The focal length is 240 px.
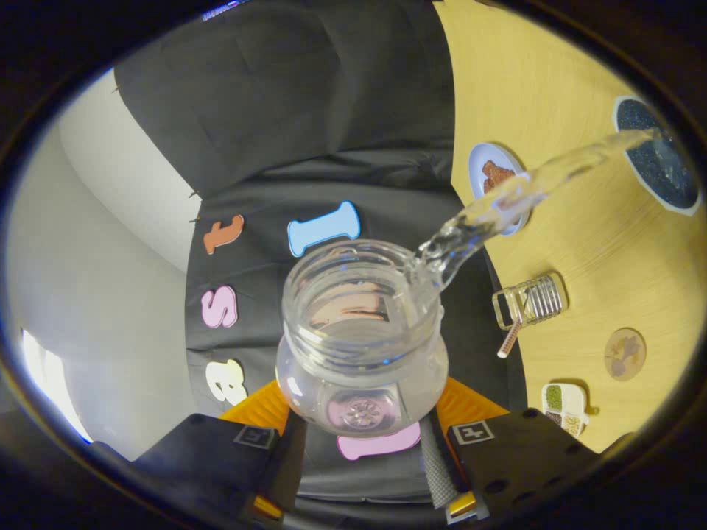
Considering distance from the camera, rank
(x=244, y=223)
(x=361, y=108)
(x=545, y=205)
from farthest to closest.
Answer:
(x=244, y=223)
(x=361, y=108)
(x=545, y=205)

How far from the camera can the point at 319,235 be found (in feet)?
3.063

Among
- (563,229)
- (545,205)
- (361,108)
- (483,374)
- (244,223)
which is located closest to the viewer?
(563,229)

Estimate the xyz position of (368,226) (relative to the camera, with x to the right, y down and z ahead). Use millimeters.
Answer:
(53, -160, 857)

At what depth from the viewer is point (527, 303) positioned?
0.909 feet

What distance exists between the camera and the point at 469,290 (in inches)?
25.20

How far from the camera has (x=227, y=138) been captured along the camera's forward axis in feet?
4.177

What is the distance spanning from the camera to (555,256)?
0.272m

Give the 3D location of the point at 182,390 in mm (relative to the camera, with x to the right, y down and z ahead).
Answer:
(-1665, 1332, 1546)

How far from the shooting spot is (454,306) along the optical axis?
2.104ft

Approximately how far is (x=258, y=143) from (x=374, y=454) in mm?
1859

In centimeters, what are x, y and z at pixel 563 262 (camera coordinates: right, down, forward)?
(30.5, -0.9, 25.5)

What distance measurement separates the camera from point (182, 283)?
2.894 meters

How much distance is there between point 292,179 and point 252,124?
1.858 feet

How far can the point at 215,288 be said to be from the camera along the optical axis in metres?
1.065

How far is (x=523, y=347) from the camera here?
0.409m

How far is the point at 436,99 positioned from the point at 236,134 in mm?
1240

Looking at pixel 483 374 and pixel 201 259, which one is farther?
pixel 201 259

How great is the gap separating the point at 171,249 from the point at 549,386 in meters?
3.751

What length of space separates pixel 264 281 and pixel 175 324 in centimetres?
271.4

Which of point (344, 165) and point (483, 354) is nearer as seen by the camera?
point (483, 354)

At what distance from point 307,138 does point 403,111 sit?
562mm

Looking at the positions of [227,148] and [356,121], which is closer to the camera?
[356,121]
